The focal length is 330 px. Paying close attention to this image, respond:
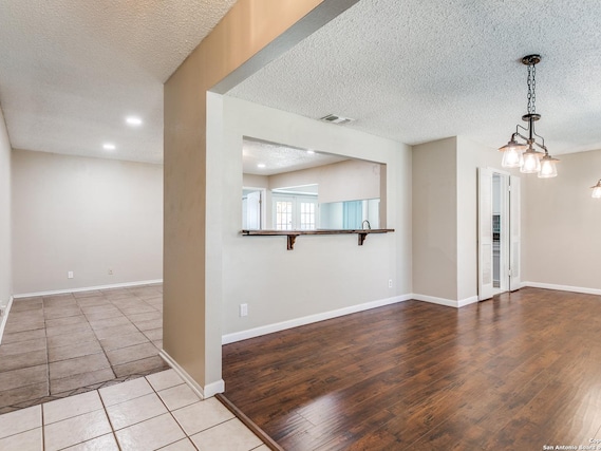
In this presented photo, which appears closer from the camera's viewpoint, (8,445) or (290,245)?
(8,445)

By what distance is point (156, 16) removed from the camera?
6.68ft

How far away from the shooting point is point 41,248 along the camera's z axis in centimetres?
558

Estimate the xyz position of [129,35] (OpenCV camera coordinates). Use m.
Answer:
(-1.16, -1.29, 2.23)

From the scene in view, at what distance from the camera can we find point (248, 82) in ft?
9.95

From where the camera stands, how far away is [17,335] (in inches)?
140

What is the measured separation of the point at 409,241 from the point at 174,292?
148 inches

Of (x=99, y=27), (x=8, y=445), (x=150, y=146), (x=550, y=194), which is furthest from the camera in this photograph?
(x=550, y=194)

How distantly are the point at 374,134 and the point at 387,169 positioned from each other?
0.57 metres

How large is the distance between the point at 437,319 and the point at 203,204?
333 centimetres

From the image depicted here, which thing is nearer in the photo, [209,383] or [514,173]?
[209,383]

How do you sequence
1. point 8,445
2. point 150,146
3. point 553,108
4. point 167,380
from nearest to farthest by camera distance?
point 8,445
point 167,380
point 553,108
point 150,146

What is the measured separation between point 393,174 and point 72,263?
5712 millimetres

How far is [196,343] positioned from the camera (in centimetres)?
240

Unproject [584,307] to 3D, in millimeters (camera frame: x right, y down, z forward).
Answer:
(4078, 1184, 4824)

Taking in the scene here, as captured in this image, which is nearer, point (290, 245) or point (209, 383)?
point (209, 383)

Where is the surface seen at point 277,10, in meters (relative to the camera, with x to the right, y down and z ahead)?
(-0.12, -1.06, 1.64)

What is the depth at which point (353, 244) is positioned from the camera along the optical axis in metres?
4.54

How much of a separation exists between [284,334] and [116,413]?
1.82 m

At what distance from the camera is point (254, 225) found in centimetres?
852

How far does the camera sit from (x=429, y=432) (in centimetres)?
194

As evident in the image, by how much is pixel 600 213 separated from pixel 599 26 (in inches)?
189

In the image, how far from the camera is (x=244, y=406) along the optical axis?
220cm
